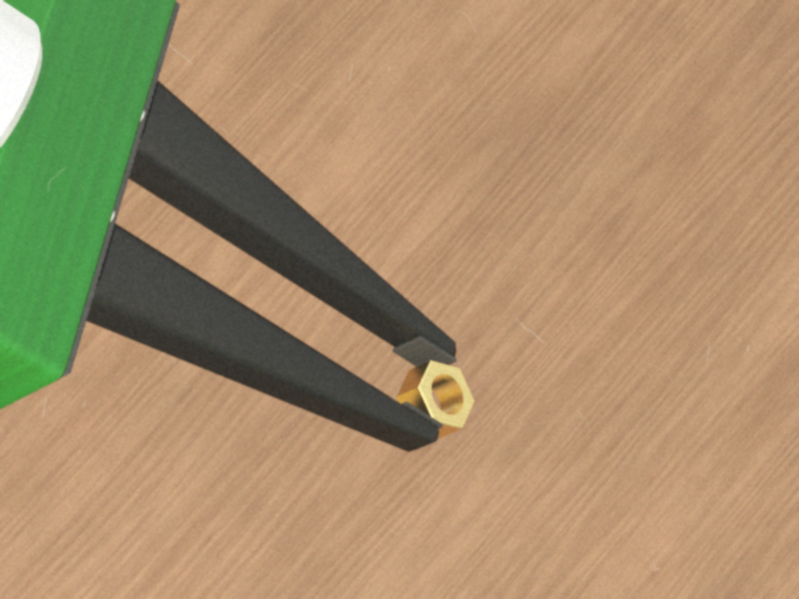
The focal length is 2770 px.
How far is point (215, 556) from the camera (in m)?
0.986
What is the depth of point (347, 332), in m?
1.011
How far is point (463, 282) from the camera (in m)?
1.016
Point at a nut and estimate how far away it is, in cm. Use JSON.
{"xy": [445, 389], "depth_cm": 82.3}
